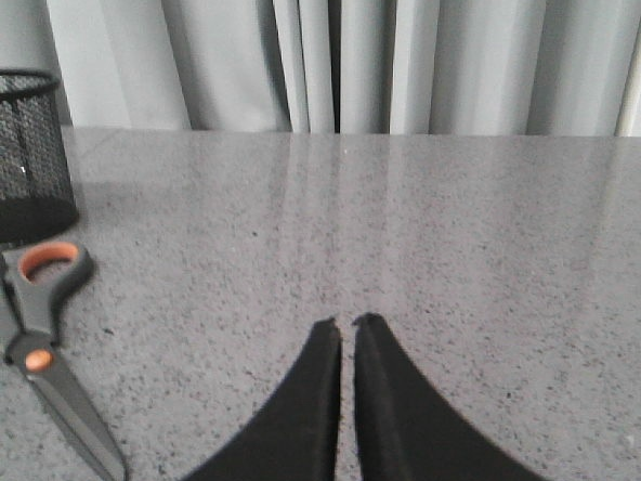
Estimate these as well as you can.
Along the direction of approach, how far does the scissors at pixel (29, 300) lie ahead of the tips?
14.3 centimetres ahead.
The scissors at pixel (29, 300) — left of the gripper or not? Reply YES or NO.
YES.
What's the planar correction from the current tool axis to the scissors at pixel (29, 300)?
It's 16.1 centimetres left and 6.6 centimetres down in the gripper's frame.
